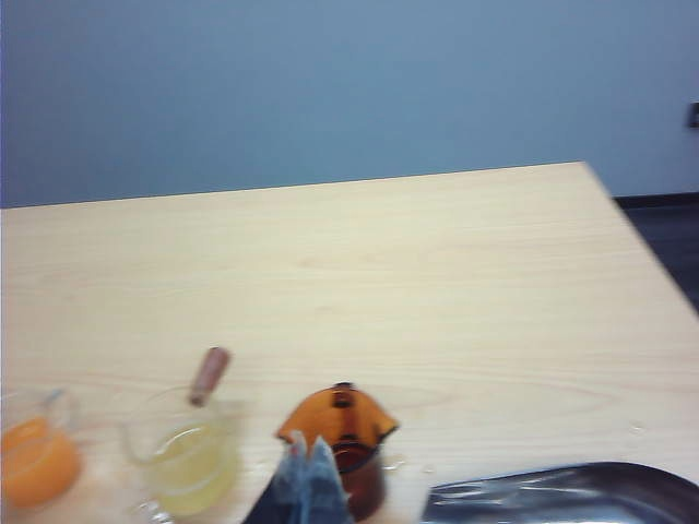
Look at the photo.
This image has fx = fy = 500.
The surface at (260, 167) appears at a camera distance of 181 cm.
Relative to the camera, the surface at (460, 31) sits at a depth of 155 cm.
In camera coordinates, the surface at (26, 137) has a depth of 184 cm.
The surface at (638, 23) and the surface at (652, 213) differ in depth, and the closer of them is the surface at (638, 23).
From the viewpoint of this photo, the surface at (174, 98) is 168 cm away.
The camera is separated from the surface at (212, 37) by 156 cm.
